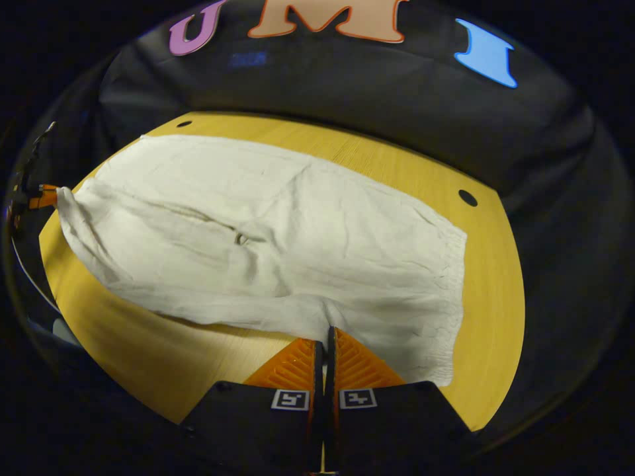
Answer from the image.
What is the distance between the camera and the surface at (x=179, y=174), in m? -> Somewhere near 0.325 m.
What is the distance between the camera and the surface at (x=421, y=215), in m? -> Somewhere near 0.320 m.
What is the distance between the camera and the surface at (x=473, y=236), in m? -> Somewhere near 0.337 m.
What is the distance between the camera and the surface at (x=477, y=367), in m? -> Somewhere near 0.175 m.
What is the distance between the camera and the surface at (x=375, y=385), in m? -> Somewhere near 0.074 m.
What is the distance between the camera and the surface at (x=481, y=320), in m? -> Somewhere near 0.225 m.
